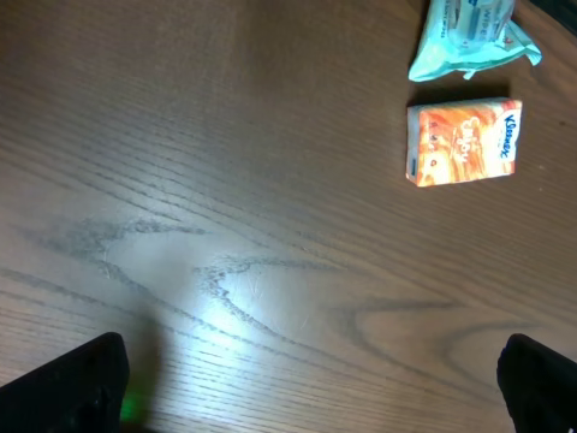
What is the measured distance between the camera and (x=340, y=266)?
303 mm

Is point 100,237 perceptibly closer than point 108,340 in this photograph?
No

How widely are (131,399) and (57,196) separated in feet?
0.564

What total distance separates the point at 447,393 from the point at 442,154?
0.234 metres

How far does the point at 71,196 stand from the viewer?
0.267 metres

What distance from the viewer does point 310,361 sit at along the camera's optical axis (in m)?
0.327

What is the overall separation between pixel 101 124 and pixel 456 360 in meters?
0.341

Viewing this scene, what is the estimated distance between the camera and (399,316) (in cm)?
32.3

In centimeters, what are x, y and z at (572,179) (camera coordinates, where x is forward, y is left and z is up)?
(30.0, -23.0, 3.0)

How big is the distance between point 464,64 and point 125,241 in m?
0.264

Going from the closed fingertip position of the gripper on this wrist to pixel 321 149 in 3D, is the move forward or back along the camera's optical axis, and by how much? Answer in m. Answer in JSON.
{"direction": "forward", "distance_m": 0.179}

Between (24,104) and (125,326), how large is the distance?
0.542 ft

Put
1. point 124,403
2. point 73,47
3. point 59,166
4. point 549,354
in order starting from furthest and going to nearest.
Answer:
point 124,403 > point 59,166 > point 73,47 > point 549,354

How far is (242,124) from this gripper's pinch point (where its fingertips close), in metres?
0.197

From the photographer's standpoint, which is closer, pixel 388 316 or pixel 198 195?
pixel 198 195

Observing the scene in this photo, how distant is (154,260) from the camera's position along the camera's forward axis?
28.6 cm

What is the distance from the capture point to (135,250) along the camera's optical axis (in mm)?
283

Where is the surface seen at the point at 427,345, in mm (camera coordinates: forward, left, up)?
(335, -122, -114)

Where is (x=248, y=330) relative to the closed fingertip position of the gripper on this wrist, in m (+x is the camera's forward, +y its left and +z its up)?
(0.216, 0.036, -0.056)

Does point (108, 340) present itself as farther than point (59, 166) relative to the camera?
No

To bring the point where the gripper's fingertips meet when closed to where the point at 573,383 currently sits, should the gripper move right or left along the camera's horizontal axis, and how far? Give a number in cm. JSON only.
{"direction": "right", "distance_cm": 4.6}

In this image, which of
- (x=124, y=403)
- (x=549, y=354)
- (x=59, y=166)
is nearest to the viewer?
(x=549, y=354)

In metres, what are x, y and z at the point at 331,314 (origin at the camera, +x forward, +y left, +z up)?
(0.315, -0.035, -0.079)

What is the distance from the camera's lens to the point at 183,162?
10.53 inches

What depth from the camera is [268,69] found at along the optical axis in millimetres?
255

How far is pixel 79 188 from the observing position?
266 mm

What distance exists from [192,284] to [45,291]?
0.335 ft
